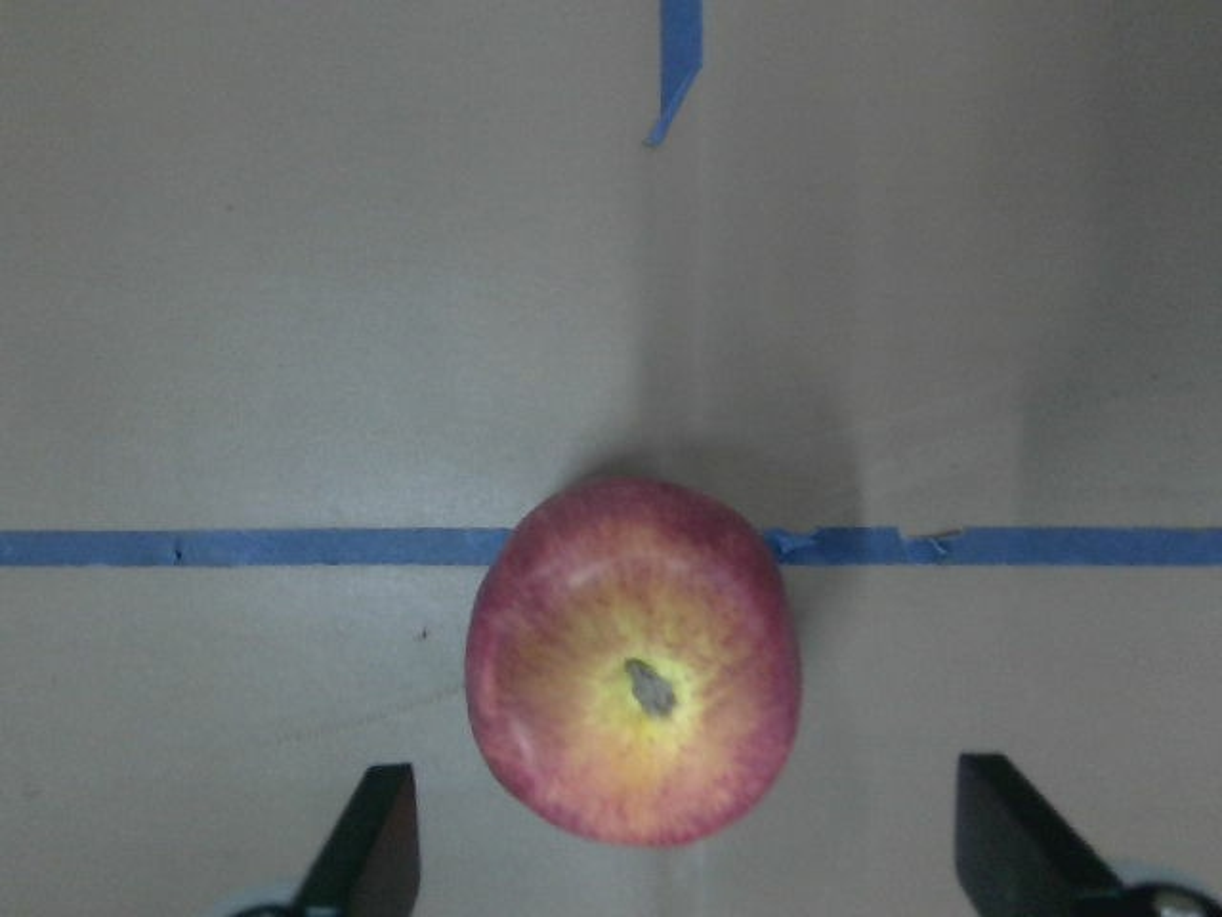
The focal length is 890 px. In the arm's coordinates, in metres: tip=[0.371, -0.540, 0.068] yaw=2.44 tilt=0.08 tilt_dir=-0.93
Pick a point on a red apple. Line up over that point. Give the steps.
Red apple: at (634, 679)
Spot straight below the gripper: (680, 754)
Offset right in the image: about -0.008 m
Offset up in the image: about 0.014 m
Image right, in the arm's axes = (cos(yaw), sin(yaw)) = (cos(2.44), sin(2.44)) = (-0.764, 0.645)
Image up, in the arm's axes = (-sin(yaw), cos(yaw)) = (-0.645, -0.764)
Move = offset right * image right + offset up * image up = -0.008 * (-0.764, 0.645) + 0.014 * (-0.645, -0.764) = (-0.003, -0.016) m
Goal = tip + move = (0.371, -0.540) + (-0.003, -0.016) = (0.368, -0.556) m
Distance to move = sqrt((-0.003)^2 + (-0.016)^2) = 0.016 m
Lined up to begin with (within 0.02 m)? 0.016 < 0.02, so yes
